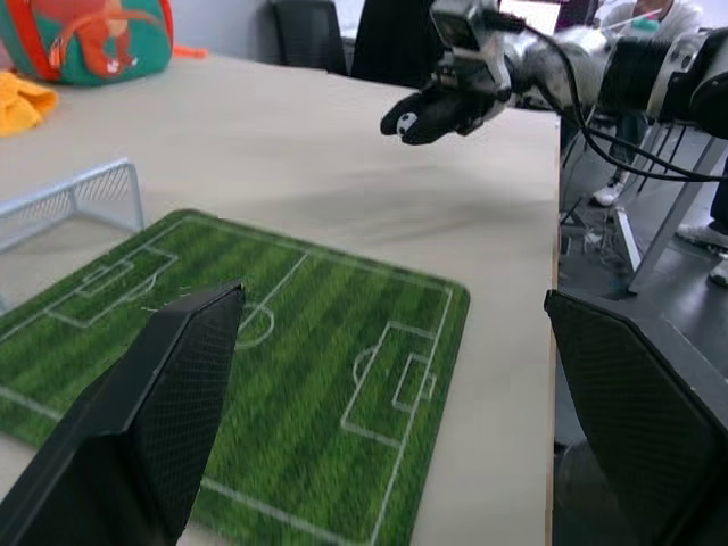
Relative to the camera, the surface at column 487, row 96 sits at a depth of 414 millimeters.
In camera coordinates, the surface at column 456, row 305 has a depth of 291 millimeters.
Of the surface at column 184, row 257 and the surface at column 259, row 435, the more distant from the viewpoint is the surface at column 184, row 257.
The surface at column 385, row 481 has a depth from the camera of 184 millimeters.
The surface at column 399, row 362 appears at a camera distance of 242 millimeters.
